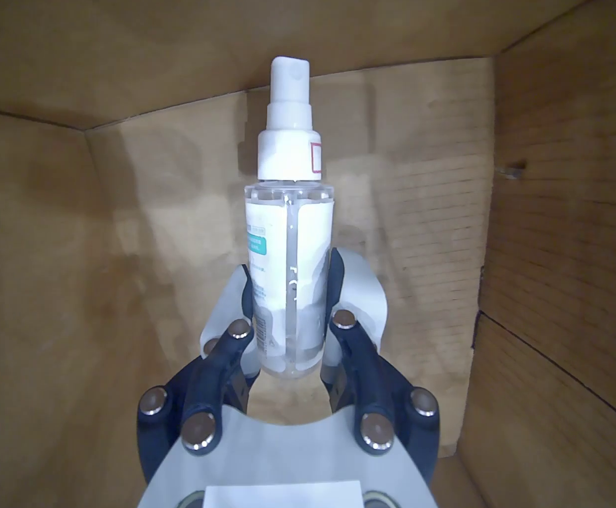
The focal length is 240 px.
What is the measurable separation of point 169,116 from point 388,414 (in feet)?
0.55

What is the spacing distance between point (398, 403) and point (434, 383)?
136mm

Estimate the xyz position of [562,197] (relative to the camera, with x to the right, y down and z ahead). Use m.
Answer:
(0.123, -0.027, 0.111)

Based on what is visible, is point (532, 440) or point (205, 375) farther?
point (532, 440)

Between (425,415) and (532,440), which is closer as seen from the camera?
(425,415)

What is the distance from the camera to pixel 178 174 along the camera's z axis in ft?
0.45

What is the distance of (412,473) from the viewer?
5.2 cm

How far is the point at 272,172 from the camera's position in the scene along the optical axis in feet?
0.32

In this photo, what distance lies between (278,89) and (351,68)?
0.05 metres

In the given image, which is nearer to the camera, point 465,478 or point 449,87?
point 449,87

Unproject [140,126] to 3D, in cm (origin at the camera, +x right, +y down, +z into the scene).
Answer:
(-9.5, -7.2, 13.0)

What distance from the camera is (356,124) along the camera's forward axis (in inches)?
5.05

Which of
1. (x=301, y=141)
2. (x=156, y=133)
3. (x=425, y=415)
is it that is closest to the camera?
(x=425, y=415)

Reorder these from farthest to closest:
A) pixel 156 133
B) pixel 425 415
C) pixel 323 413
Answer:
pixel 323 413 → pixel 156 133 → pixel 425 415

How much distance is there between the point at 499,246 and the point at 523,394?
0.10 meters

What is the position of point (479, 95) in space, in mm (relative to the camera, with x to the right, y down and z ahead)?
(91, -84, 124)

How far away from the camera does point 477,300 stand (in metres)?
0.16

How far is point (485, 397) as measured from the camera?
17.0 centimetres

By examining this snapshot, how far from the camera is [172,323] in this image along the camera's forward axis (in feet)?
0.55

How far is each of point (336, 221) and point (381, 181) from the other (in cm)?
3.3

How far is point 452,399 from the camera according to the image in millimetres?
180

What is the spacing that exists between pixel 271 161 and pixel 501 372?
195 millimetres

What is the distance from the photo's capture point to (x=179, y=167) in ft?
0.45
